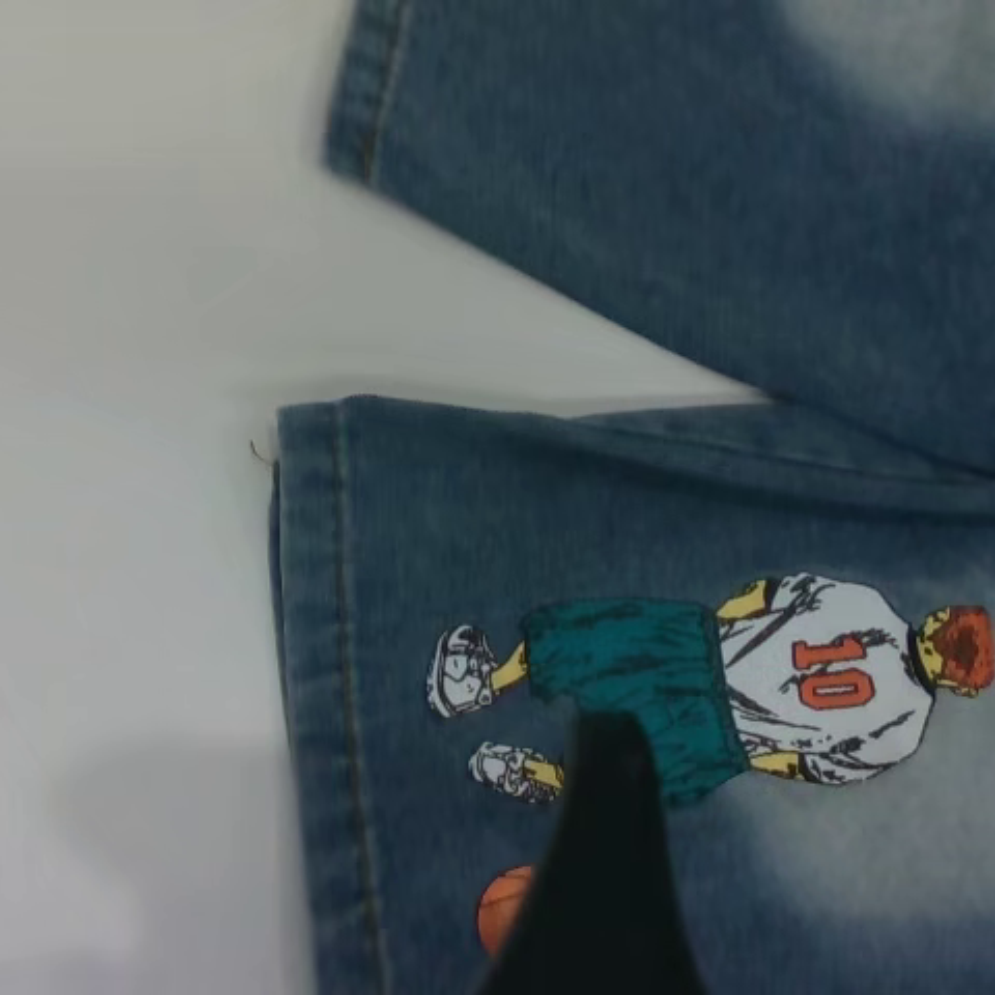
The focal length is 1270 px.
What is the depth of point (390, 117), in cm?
39.1
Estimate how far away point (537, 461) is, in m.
0.364
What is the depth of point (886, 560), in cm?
37.9
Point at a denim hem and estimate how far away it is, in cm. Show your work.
Location: (314, 496)
Edge pixels: (290, 703), (356, 698)
Size in pixels = √((356 − 290)² + (703 − 698)²) = 66 px
Physical size ≈ 1.7 cm
Depth = focal length × physical size ÷ size in pixels = 1270 × 1.7 ÷ 66 = 32.7 cm
